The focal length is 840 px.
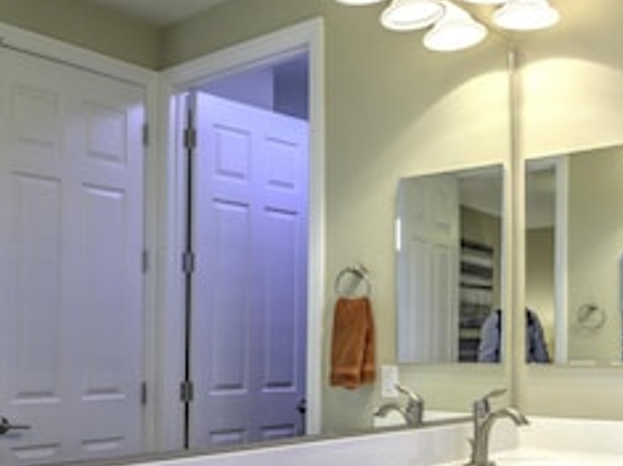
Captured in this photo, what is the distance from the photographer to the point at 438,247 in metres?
2.47

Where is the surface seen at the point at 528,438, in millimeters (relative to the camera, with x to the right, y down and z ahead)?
(675, 647, 2595)

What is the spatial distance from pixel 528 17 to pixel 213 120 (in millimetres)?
1286

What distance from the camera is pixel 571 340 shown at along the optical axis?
102 inches

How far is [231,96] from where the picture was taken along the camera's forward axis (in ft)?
5.82

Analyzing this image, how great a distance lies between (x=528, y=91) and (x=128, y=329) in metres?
1.76

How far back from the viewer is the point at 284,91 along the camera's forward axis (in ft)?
6.37

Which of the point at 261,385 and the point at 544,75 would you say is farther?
the point at 544,75

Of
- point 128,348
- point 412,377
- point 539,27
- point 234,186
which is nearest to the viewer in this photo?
point 128,348

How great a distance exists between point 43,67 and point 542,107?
5.78 feet

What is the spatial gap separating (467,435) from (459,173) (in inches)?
30.4

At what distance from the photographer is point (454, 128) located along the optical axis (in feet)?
8.45

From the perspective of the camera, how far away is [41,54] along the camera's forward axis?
4.62 ft

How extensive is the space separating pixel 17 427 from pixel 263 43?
3.24 feet

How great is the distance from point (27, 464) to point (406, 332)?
1.24m

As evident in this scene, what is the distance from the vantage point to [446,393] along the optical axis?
2395mm

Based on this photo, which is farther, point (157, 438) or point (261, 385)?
point (261, 385)

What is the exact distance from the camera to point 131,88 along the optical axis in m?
1.54

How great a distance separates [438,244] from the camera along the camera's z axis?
8.09 ft

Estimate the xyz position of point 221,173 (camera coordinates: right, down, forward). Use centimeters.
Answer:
(-19, -11, 173)

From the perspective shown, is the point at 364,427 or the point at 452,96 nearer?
the point at 364,427

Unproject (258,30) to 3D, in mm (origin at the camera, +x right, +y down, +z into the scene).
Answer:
(-118, -416, 1850)

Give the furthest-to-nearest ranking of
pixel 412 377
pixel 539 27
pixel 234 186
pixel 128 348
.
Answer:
pixel 539 27 > pixel 412 377 > pixel 234 186 > pixel 128 348
